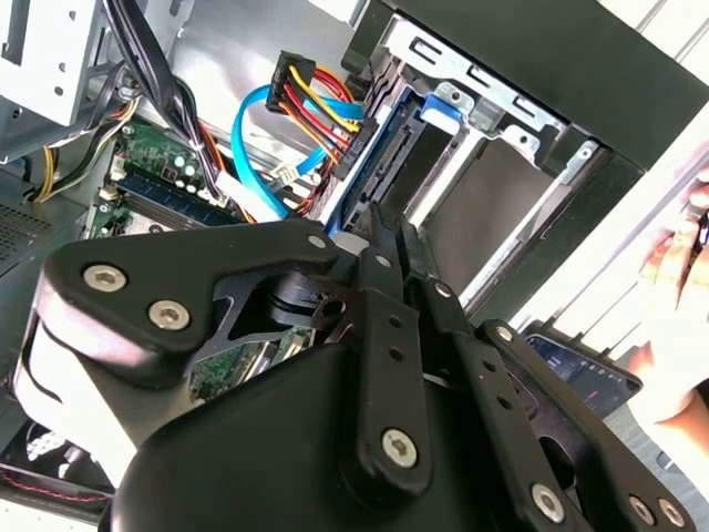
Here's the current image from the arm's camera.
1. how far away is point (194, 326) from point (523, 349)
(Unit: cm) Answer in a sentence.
The actual distance between point (523, 349) and point (194, 326) is close to 8 centimetres.
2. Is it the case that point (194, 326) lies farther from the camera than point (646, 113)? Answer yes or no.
no
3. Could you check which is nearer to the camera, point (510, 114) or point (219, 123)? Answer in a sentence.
Comparing point (510, 114) with point (219, 123), the nearer to the camera is point (510, 114).
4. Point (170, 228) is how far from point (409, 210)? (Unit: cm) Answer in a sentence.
Measured in 3D, the distance from point (409, 210) to point (170, 228) is 24 centimetres.
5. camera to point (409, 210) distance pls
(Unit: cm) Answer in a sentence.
The camera depth at point (409, 210) is 21 centimetres.
